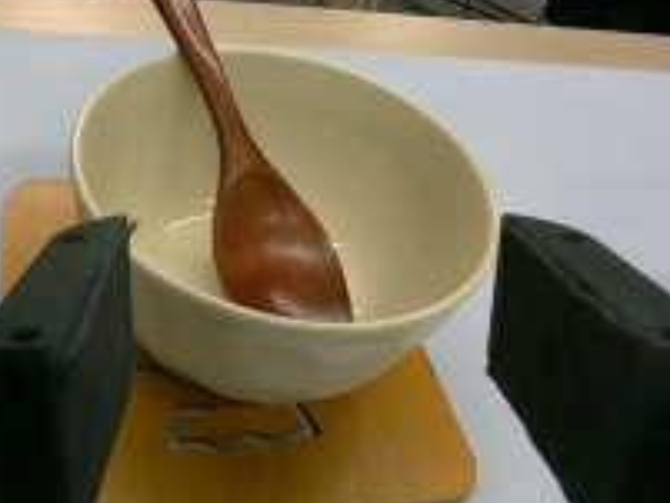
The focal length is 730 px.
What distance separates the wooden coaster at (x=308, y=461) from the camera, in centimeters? 21.3
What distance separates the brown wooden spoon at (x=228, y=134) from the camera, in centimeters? 22.4
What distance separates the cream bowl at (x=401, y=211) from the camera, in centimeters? 24.7
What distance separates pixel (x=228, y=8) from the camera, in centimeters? 44.6
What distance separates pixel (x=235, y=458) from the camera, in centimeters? 20.7
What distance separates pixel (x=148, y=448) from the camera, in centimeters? 20.1
